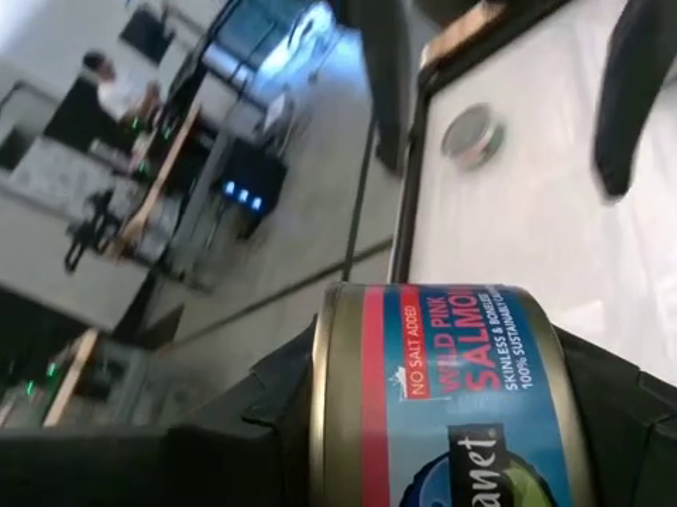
The depth of pixel [205, 344] minus the depth of pixel [444, 48] comes out to 287 cm.
Along the camera's viewing axis, pixel [154, 42] is 401 cm out.
From the viewpoint of this photo, pixel [82, 361] is 266 cm away.
Pixel [278, 142] sits 442 cm from the camera.
Along the camera's viewing axis, pixel [260, 213] is 401 cm out.
Pixel [278, 142] and pixel [154, 42] sit about 129 cm from each other.
